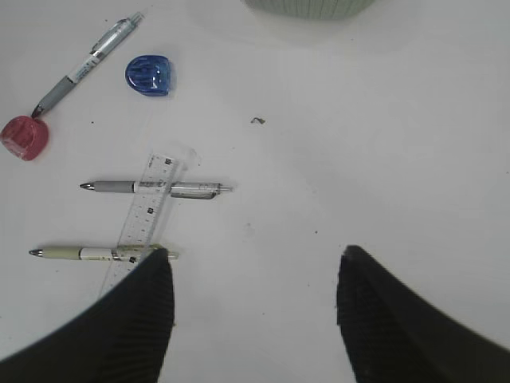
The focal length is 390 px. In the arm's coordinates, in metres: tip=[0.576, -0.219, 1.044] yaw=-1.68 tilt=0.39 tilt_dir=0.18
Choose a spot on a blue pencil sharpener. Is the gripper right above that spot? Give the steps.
Blue pencil sharpener: pixel (148, 76)
Spot straight below the gripper: (278, 188)
Error right in the image ≈ -0.124 m
Error up in the image ≈ 0.108 m
Image right, in the arm's axes = (cos(yaw), sin(yaw)) = (cos(-1.68), sin(-1.68)) = (-0.109, -0.994)
Image up, in the arm's axes = (-sin(yaw), cos(yaw)) = (0.994, -0.109)
Move = error right * image right + error up * image up = -0.124 * (-0.109, -0.994) + 0.108 * (0.994, -0.109) = (0.121, 0.111) m
Target = tip + move = (0.576, -0.219) + (0.121, 0.111) = (0.697, -0.108) m
Length of the move = sqrt(0.121^2 + 0.111^2) = 0.164 m
Lined up (within 0.02 m)? 0.164 >= 0.02, so no
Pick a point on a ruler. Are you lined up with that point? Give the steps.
Ruler: pixel (152, 207)
Spot straight below the gripper: (278, 188)
Error right in the image ≈ -0.121 m
Error up in the image ≈ -0.017 m
Image right, in the arm's axes = (cos(yaw), sin(yaw)) = (cos(-1.68), sin(-1.68)) = (-0.109, -0.994)
Image up, in the arm's axes = (-sin(yaw), cos(yaw)) = (0.994, -0.109)
Move = error right * image right + error up * image up = -0.121 * (-0.109, -0.994) + (-0.017) * (0.994, -0.109) = (-0.004, 0.122) m
Target = tip + move = (0.576, -0.219) + (-0.004, 0.122) = (0.572, -0.097) m
Length of the move = sqrt((-0.004)^2 + 0.122^2) = 0.122 m
Lined up (within 0.02 m)? 0.122 >= 0.02, so no
